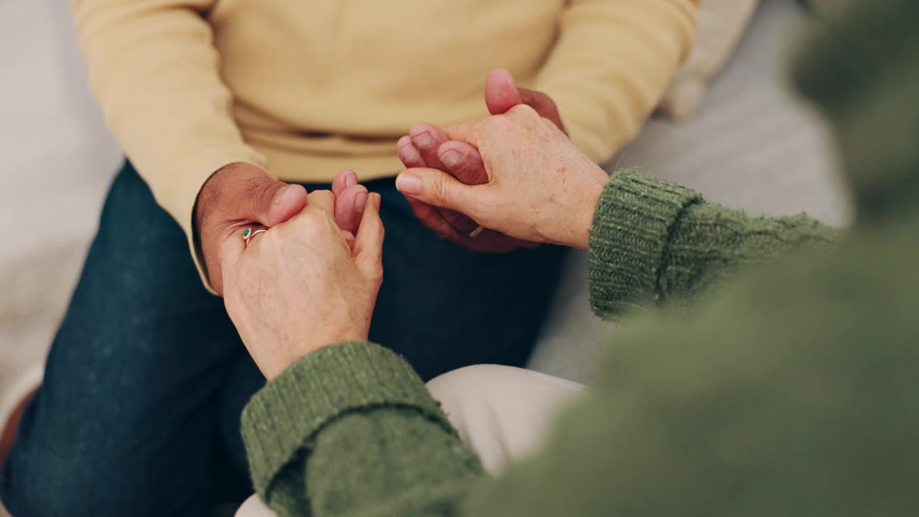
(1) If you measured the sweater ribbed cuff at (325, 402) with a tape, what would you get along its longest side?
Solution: 11 cm
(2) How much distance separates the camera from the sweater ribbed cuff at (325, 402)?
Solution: 48 cm
